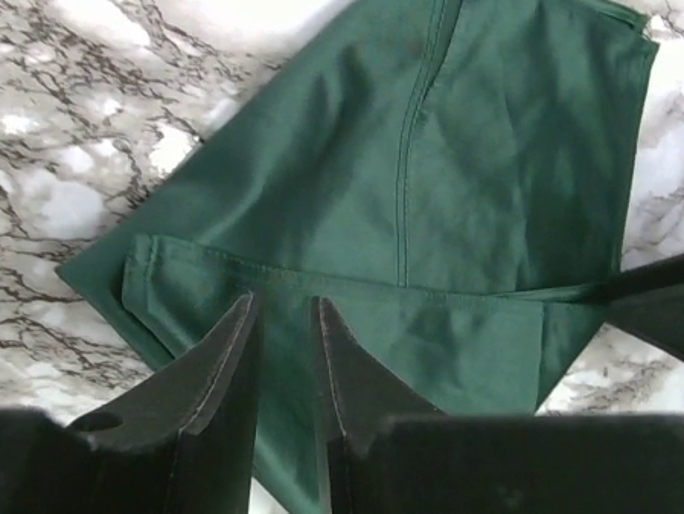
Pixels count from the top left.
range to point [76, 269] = 19.6cm
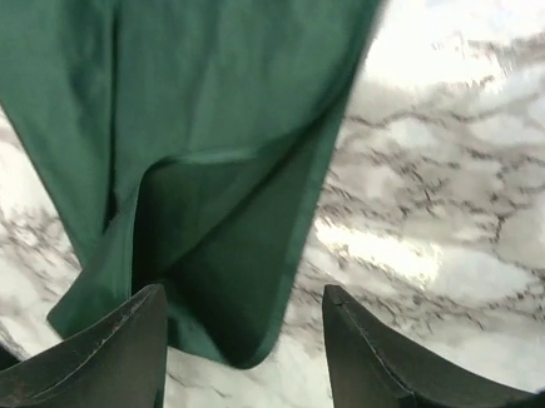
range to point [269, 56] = 25.2cm
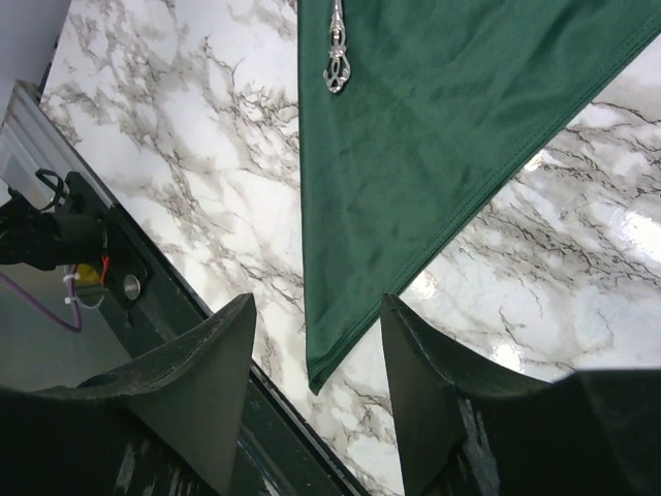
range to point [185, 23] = 41.9cm
